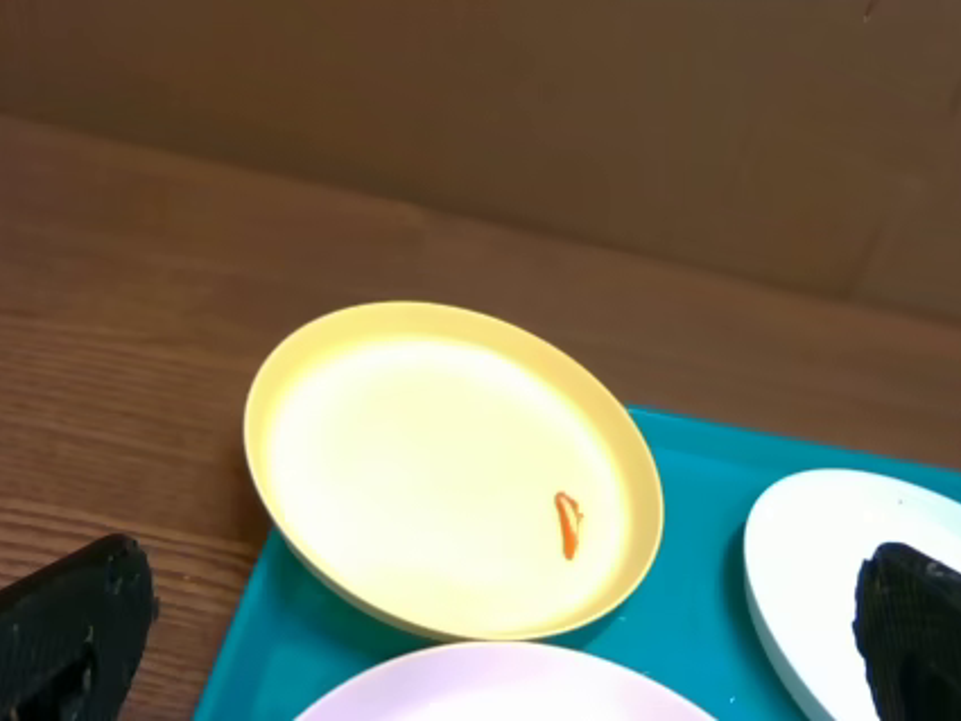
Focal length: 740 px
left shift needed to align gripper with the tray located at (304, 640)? Yep
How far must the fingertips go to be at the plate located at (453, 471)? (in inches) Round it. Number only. 10
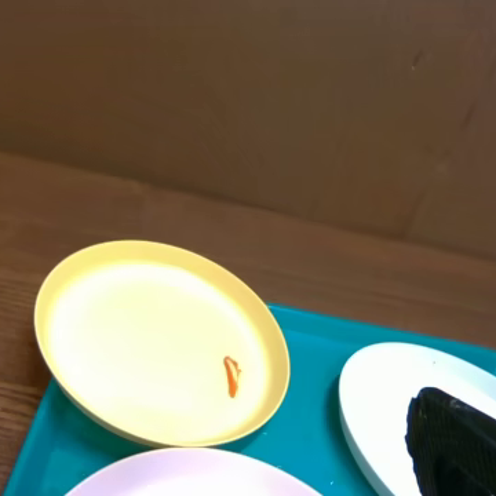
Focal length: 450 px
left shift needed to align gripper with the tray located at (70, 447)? Yep
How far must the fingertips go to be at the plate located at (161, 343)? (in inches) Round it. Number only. 10
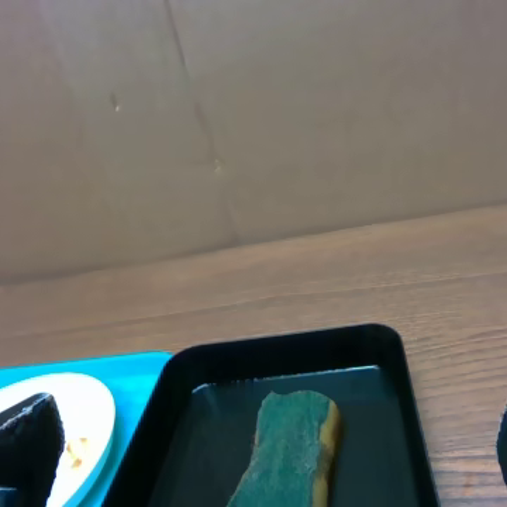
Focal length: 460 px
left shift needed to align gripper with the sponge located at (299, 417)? Nope
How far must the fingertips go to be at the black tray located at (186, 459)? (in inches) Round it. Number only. 10
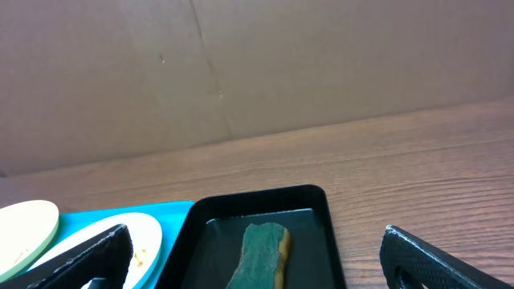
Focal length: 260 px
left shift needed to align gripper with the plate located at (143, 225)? Yep
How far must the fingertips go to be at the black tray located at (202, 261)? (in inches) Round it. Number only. 10
